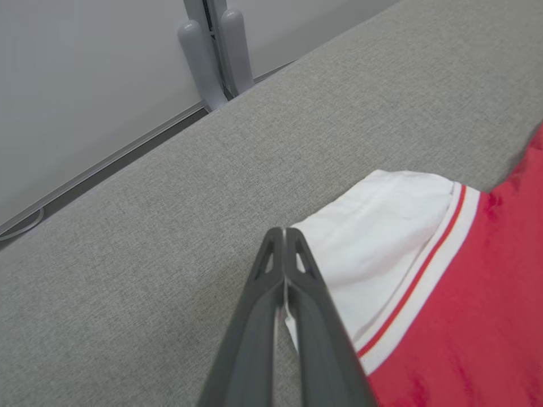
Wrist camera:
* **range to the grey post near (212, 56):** 48.6 cm
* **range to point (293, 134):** 21.5 cm
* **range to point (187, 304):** 17.3 cm
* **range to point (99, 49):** 38.9 cm
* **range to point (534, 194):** 16.9 cm
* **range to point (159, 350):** 16.4 cm
